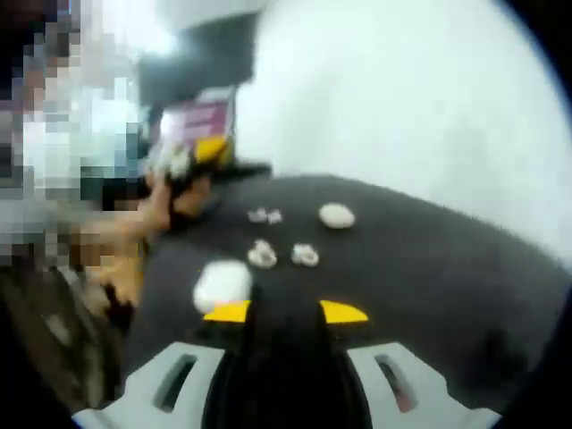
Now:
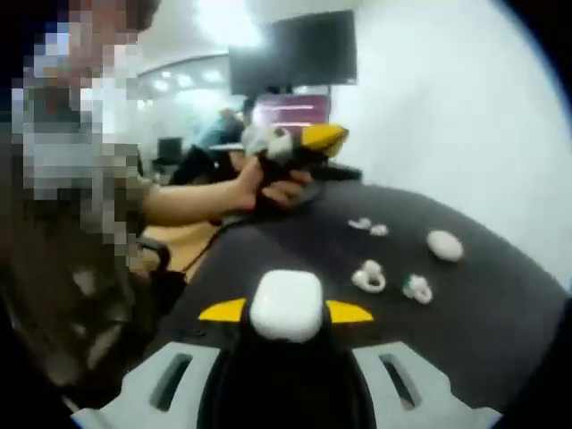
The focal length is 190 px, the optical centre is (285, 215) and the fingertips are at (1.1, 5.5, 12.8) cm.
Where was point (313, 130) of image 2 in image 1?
[204, 145]
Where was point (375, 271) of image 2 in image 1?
[265, 248]
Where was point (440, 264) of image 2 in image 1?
[330, 231]
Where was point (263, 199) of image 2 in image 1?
[175, 213]
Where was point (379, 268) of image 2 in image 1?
[268, 245]
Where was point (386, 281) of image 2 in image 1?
[276, 255]
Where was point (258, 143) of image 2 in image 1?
[163, 163]
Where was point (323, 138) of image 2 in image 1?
[210, 152]
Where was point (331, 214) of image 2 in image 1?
[233, 211]
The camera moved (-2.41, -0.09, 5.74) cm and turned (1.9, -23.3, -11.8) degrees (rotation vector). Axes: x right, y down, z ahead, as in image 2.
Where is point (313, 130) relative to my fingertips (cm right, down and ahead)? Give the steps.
In image 1: (204, 145)
Lens distortion: too large to triangulate
Depth by eye ≈ 20.0 cm
Right of the camera ≈ 3.1 cm
Down from the camera ≈ -9.7 cm
Offset = (right, down, depth) - fingertips = (3.1, -9.7, 20.0) - (1.1, 5.5, 12.8) = (2.0, -15.2, 7.2) cm
Would the fingertips close on that exact spot? no
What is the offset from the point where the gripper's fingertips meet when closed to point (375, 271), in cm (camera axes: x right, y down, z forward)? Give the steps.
In image 1: (265, 248)
Lens distortion: too large to triangulate
Depth by eye ≈ 14.6 cm
Right of the camera ≈ 7.8 cm
Down from the camera ≈ 4.8 cm
Offset = (right, down, depth) - fingertips = (7.8, 4.8, 14.6) - (1.1, 5.5, 12.8) = (6.7, -0.7, 1.8) cm
Would the fingertips close on that exact spot? no
